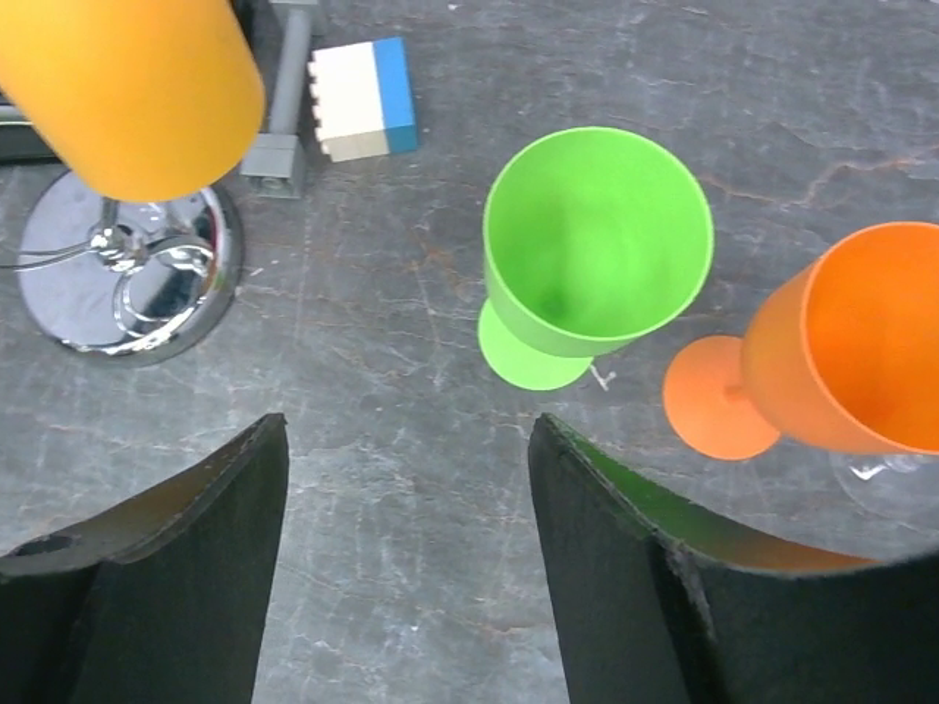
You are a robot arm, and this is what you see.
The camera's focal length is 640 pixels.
L/R offset from the gripper to the blue-and-white block at (360, 74):
left: 3.3 cm
the orange goblet at (882, 365) distance from fingertips:
24.4 cm
fingers to the blue-and-white block at (360, 74) forward along the gripper's axis:
30.9 cm
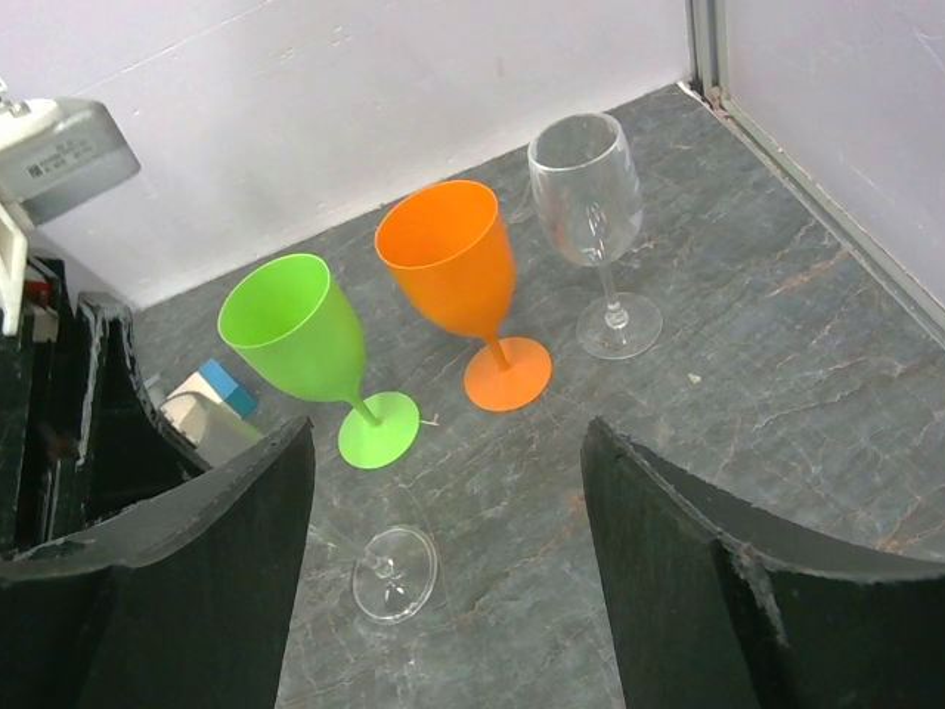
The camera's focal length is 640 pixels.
L/R offset from the gripper to the green goblet at (267, 309):
left: 13.1 cm
the orange goblet at (464, 257) distance from fingertips:
24.6 cm
fingers to the green goblet at (267, 309) forward along the gripper's axis:
23.1 cm
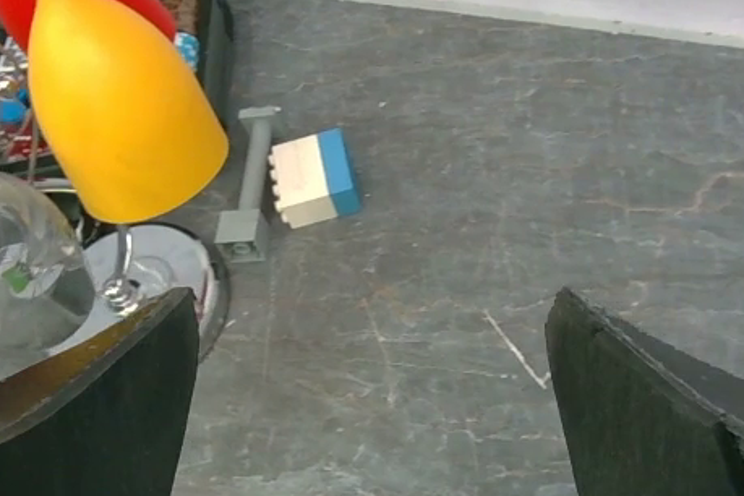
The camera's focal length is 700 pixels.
L/R offset from the gripper to the white-and-blue toy brick at (308, 161):
left: 5.4 cm
fingers to the white-and-blue toy brick at (308, 161) forward along the gripper's axis:
30.8 cm
